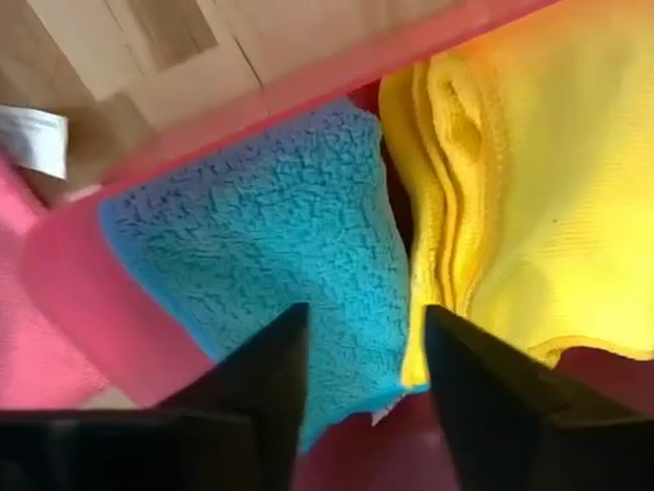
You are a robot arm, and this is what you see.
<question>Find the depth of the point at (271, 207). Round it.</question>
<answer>Approximately 13 centimetres.</answer>
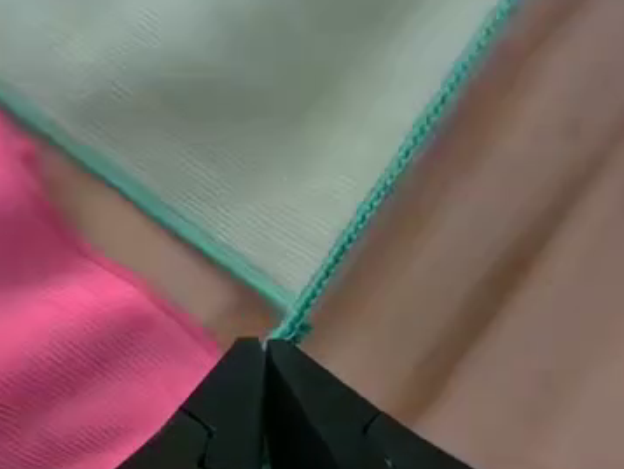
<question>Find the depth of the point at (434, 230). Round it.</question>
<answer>Approximately 22 centimetres.</answer>
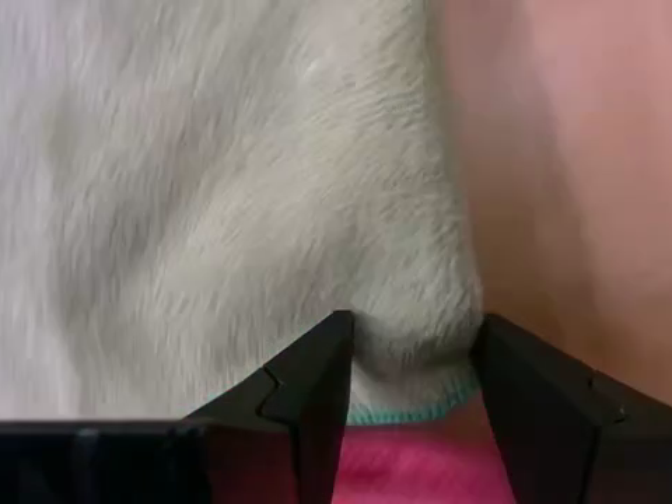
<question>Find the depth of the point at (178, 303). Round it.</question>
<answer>Approximately 12 centimetres.</answer>
